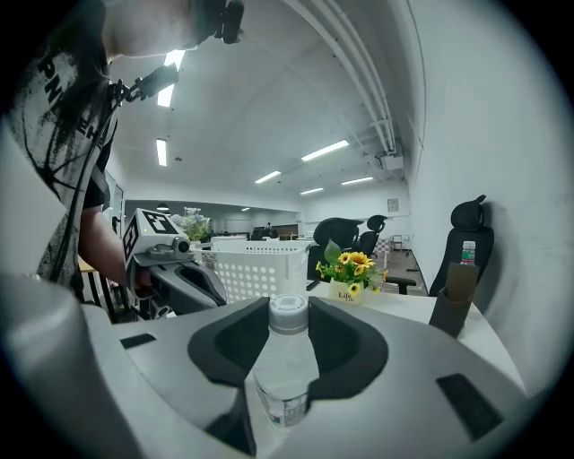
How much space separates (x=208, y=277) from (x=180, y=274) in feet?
0.127

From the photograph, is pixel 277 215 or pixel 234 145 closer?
pixel 234 145

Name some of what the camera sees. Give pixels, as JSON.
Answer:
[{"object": "clear plastic white-capped water bottle", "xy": [285, 358]}]

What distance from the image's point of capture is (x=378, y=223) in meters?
1.272

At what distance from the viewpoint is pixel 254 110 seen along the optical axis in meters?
2.411

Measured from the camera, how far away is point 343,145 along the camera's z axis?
258.7 cm

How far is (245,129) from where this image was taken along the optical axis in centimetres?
301.0

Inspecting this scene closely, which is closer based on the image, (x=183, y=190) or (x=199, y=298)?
(x=199, y=298)

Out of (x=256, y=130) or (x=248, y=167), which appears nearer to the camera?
(x=256, y=130)

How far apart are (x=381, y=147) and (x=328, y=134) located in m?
1.668

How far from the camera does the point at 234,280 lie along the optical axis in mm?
249

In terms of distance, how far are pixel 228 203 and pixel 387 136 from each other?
5.422m

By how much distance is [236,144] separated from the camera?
11.832ft

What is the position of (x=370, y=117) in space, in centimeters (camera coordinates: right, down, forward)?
(196.2, -271.1, 238.4)

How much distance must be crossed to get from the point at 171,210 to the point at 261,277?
20.528ft

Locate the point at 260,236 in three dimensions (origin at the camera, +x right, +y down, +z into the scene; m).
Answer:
(-1.048, 0.192, 4.976)

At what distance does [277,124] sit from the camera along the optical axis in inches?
114.82

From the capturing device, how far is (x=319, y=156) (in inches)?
168.22
